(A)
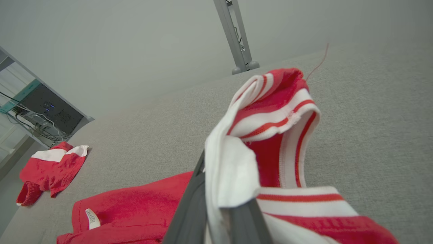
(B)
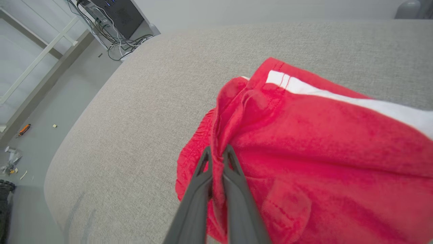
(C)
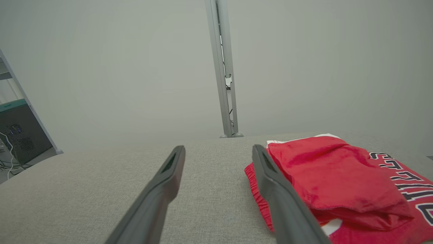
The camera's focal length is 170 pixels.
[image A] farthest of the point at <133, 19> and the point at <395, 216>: the point at <133, 19>
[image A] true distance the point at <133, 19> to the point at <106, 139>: 443 mm
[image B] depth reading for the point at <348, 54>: 203 mm
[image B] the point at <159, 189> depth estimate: 193 mm
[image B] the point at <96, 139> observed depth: 295 mm
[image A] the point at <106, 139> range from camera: 434 mm
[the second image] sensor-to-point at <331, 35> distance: 233 mm
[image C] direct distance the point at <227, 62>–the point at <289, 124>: 372 mm
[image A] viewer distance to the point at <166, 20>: 585 mm
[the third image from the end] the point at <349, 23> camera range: 526 mm
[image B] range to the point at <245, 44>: 289 mm
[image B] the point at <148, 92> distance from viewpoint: 306 mm
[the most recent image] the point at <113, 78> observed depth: 723 mm
